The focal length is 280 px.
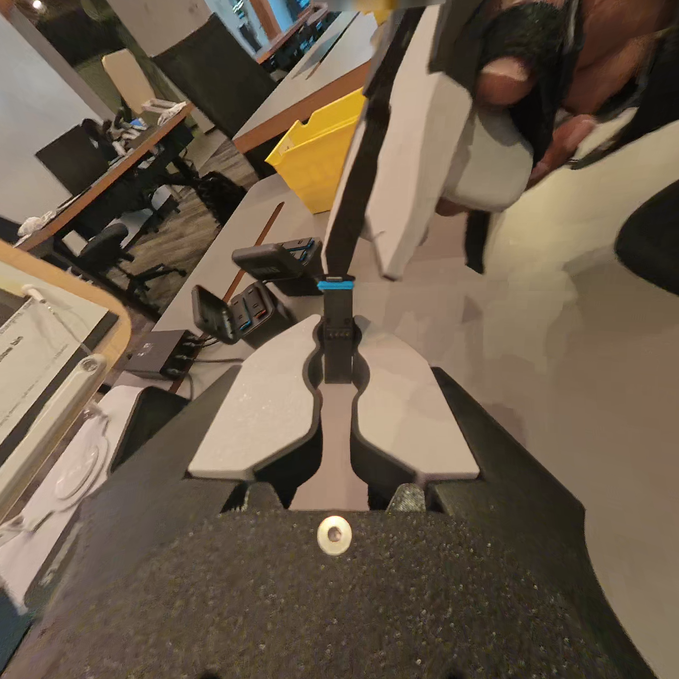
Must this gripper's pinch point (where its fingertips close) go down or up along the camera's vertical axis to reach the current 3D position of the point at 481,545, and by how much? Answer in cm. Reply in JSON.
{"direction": "down", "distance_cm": 4.4}

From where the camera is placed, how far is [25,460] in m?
0.225

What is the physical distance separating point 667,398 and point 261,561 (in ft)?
0.721

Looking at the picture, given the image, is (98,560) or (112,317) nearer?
(98,560)

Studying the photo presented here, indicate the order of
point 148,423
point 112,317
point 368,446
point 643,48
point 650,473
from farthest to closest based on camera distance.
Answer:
point 112,317
point 148,423
point 650,473
point 643,48
point 368,446

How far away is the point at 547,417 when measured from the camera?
0.175m

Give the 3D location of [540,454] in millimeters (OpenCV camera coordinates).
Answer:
(117, 67, 166)

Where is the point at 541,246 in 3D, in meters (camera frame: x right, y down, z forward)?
(0.172, -0.079, 0.242)

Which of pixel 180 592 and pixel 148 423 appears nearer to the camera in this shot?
pixel 180 592

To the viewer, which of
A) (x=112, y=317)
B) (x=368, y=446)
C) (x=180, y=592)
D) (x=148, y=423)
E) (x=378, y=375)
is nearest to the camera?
(x=180, y=592)

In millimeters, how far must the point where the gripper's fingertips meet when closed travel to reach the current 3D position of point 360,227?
52

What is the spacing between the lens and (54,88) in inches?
135.17

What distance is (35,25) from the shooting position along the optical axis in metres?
3.785

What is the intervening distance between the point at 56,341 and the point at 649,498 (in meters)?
0.441

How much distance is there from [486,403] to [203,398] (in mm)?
182

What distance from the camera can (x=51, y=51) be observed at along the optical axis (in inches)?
152.25

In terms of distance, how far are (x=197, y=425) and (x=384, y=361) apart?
0.059 m

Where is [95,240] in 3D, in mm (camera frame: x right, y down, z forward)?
(-1772, -720, 2067)

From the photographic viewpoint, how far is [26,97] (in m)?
3.233

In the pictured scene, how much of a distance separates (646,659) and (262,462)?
0.181 meters

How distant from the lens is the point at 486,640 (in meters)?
0.039

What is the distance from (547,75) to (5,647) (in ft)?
1.782

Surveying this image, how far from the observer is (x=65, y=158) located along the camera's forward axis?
4.832ft

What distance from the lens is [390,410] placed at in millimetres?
79

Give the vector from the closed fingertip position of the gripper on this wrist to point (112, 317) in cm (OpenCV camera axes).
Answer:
(-23.6, -1.4, 15.5)

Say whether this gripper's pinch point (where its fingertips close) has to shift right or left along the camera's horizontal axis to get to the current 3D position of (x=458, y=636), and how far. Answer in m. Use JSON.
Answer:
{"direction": "right", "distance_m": 0.017}

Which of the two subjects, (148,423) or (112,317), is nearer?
(148,423)
